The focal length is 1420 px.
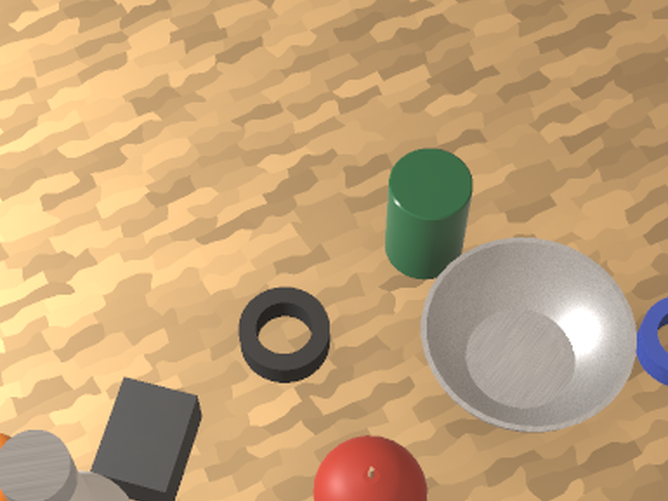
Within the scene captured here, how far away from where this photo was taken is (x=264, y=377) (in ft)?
2.655

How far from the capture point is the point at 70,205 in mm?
864

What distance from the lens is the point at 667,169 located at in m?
0.875

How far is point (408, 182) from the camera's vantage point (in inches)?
30.93

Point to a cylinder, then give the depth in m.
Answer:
(427, 212), 0.777 m

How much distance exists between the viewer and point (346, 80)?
2.973 feet

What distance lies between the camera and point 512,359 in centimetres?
81.3

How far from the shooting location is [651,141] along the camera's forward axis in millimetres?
884
